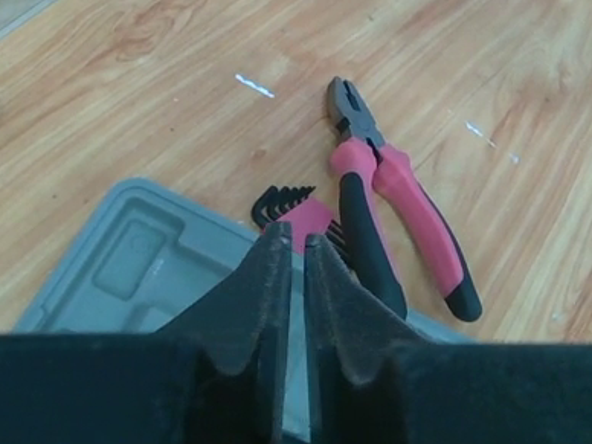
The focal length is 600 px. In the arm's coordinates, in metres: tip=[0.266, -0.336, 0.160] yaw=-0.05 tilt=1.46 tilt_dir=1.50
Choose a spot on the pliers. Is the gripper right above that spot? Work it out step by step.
Pliers: pixel (366, 162)
Where the gripper would land: (224, 380)
Error right in the image: about 0.061 m
Error up in the image: about 0.109 m
Image right, in the arm's axes = (cos(yaw), sin(yaw)) = (cos(-0.05), sin(-0.05)) = (0.999, -0.050)
Image up, in the arm's axes = (-sin(yaw), cos(yaw)) = (0.050, 0.999)
Move = error right * image right + error up * image up = 0.061 * (0.999, -0.050) + 0.109 * (0.050, 0.999) = (0.066, 0.106) m
Goal = tip + move = (0.266, -0.336) + (0.066, 0.106) = (0.332, -0.230) m
Length of the move = sqrt(0.066^2 + 0.106^2) = 0.125 m
Lined up (within 0.02 m)? 0.125 >= 0.02, so no
